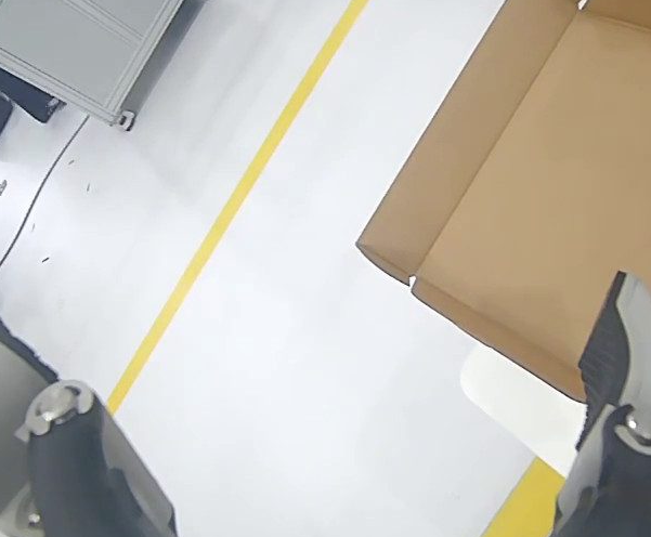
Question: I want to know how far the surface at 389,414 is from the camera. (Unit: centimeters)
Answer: 123.4 cm

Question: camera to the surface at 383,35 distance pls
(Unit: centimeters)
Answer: 165.8 cm

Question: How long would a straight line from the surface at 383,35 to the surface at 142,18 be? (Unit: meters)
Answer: 1.344 m

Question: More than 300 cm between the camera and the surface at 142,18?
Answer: no

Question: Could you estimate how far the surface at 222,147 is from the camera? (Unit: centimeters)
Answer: 201.3 cm

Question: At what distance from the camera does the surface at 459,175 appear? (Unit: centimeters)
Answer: 46.3 cm

